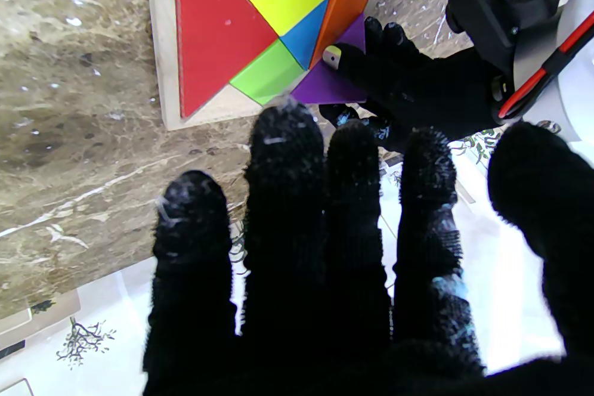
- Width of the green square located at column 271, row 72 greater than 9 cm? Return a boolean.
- false
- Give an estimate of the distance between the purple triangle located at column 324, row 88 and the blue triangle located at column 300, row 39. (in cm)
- around 4.2 cm
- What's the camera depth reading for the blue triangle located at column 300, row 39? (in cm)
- around 24.2 cm
